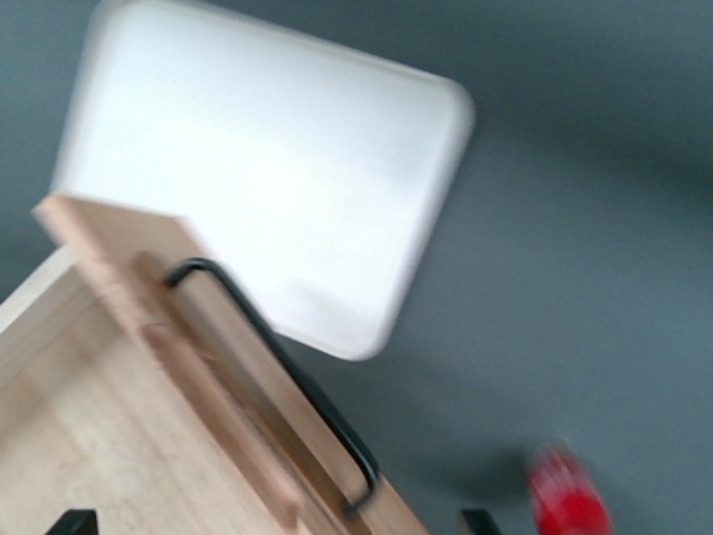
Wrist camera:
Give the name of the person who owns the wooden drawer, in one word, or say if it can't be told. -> Unknown
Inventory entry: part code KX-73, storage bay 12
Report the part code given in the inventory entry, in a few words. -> KX-73
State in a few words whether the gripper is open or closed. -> Open
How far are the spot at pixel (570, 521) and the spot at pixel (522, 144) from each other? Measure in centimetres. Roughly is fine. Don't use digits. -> thirty-one centimetres
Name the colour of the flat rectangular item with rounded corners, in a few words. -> White
